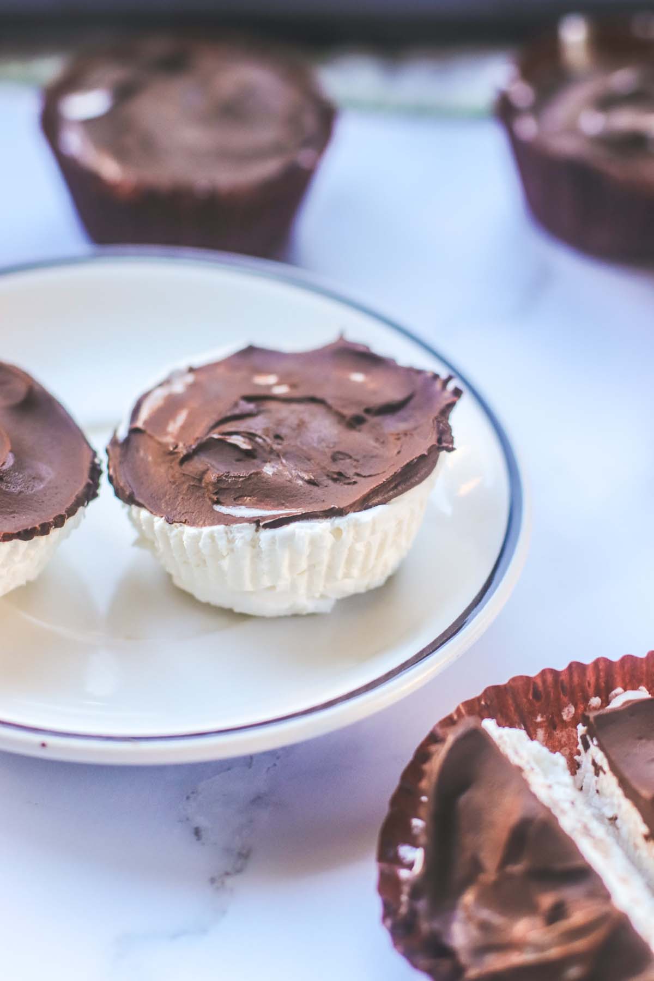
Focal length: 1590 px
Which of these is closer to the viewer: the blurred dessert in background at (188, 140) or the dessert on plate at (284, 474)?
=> the dessert on plate
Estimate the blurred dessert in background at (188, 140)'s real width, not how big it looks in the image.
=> 74 millimeters
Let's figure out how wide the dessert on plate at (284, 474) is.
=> 63 millimeters
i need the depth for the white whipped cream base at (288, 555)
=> 295 millimeters
